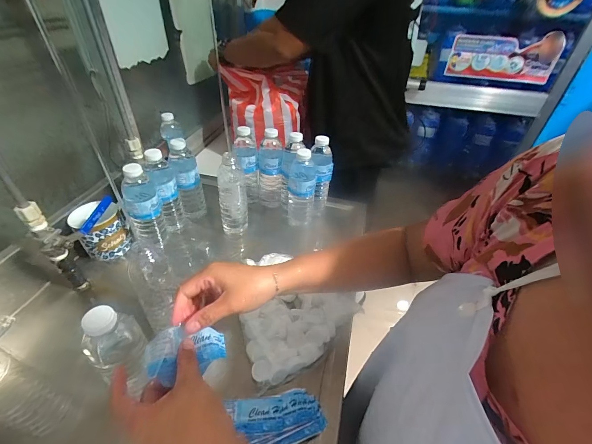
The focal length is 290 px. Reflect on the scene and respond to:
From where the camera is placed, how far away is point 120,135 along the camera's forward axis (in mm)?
776

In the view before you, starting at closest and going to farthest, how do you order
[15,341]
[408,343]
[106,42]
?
[408,343], [15,341], [106,42]

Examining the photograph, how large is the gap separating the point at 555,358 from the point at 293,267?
0.247m

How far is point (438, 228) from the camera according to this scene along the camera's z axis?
0.344m

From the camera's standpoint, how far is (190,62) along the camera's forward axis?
1029 millimetres

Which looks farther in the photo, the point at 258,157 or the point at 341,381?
the point at 258,157

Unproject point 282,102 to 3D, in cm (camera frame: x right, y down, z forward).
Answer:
(-4.2, -37.4, 90.9)

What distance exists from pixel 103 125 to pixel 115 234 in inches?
13.09

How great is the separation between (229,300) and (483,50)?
4.806 ft

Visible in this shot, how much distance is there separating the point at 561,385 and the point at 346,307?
1.274 feet

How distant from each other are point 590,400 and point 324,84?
39.85 inches

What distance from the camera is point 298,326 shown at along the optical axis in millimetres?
521

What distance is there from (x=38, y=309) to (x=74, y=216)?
18.9 cm

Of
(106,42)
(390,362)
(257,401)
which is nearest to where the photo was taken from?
(390,362)

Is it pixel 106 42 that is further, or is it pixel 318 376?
pixel 106 42

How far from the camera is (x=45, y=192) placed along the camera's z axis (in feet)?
2.114

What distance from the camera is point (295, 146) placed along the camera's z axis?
687mm

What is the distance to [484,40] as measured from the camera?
3.944 feet

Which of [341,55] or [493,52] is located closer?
[341,55]

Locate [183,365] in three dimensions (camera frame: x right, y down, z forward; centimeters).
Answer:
(-11.4, 14.5, 29.5)

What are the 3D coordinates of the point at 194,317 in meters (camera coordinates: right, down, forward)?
(-0.110, 0.104, 0.317)

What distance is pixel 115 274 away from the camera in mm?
665

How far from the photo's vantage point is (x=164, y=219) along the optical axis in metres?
0.664
